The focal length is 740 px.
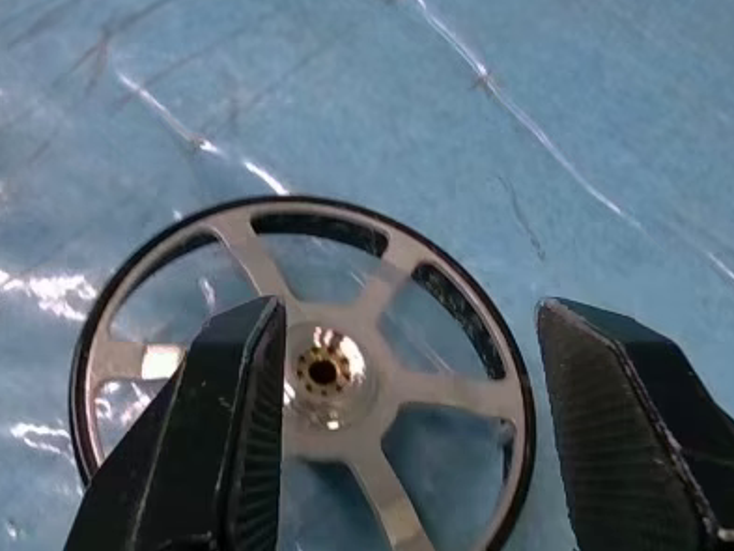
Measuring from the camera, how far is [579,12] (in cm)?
20.5

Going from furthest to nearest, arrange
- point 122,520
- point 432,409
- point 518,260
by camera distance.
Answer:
point 518,260, point 432,409, point 122,520

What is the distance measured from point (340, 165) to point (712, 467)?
125 mm

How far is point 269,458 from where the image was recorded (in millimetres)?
80

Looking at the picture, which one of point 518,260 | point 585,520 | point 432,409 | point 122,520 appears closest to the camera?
point 122,520

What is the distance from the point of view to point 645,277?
6.77 inches

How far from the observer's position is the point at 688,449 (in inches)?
2.72

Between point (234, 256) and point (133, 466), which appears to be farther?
point (234, 256)

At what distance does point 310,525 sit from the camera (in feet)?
0.427

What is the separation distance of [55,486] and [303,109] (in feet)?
0.341

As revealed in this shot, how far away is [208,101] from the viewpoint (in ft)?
0.609

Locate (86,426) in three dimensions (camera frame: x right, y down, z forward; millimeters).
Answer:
(-55, 30, 143)

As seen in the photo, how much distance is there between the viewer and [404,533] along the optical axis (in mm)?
127

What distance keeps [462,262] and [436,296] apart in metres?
0.012

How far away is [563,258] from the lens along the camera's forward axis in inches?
6.75

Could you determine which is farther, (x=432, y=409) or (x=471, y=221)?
(x=471, y=221)

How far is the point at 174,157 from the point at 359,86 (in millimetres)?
51

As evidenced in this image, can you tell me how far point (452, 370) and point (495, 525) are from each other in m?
0.032

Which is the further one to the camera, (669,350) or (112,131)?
(112,131)

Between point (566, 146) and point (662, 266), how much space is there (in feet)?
0.121

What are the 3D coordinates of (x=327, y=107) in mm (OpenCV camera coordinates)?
(-10, -42, 187)

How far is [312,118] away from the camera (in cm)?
18.5

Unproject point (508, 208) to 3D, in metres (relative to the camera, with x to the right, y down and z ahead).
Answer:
(0.033, -0.016, 0.176)
